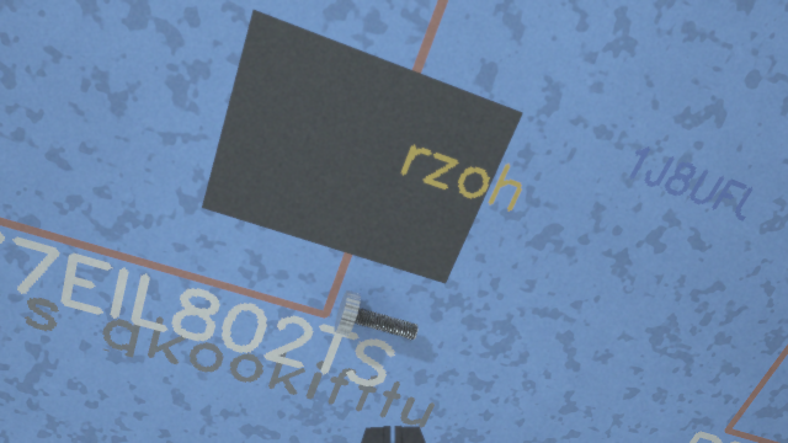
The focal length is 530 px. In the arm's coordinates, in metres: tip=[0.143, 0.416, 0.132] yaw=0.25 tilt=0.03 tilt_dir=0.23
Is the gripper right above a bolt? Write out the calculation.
Bolt: at (369, 319)
Where the gripper would land: (385, 327)
Gap right in the picture ≈ -0.005 m
Gap up in the picture ≈ 0.003 m
Picture right, in the arm's axes = (cos(yaw), sin(yaw)) = (cos(0.25), sin(0.25)) = (0.969, 0.247)
Picture up, in the arm's axes = (-sin(yaw), cos(yaw)) = (-0.247, 0.969)
Move = gap right * picture right + gap up * picture up = -0.005 * (0.969, 0.247) + 0.003 * (-0.247, 0.969) = (-0.006, 0.002) m
Target = tip + move = (0.143, 0.416) + (-0.006, 0.002) = (0.137, 0.418) m
Distance to move = sqrt((-0.006)^2 + 0.002^2) = 0.006 m
Lined up (within 0.02 m)? 0.006 < 0.02, so yes
